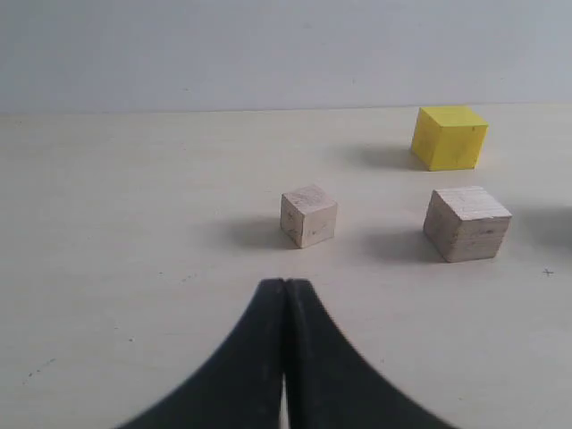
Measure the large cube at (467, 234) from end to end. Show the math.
Real size ≈ 6.6 cm
Edges: (464, 188), (470, 259)
Size in the image = sqrt((470 - 464)^2 + (259 - 188)^2) = 71 px
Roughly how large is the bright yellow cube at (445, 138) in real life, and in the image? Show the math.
Real size ≈ 8.3 cm
Edges: (413, 138), (483, 138)
Size in the image = 483 - 413 = 70 px
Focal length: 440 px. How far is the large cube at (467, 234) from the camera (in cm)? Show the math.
Distance from the camera = focal length * real size / size in the image = 440 * 6.6 / 71 = 40.9 cm
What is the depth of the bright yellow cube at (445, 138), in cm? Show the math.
Distance from the camera = focal length * real size / size in the image = 440 * 8.3 / 70 = 52.2 cm
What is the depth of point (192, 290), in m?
0.366
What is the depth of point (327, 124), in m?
0.643
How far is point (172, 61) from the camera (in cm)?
62.0
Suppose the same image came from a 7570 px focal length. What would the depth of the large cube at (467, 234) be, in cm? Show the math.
Distance from the camera = focal length * real size / size in the image = 7570 * 6.6 / 71 = 703.7 cm
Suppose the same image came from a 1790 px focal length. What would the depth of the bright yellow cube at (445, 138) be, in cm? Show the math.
Distance from the camera = focal length * real size / size in the image = 1790 * 8.3 / 70 = 212.2 cm
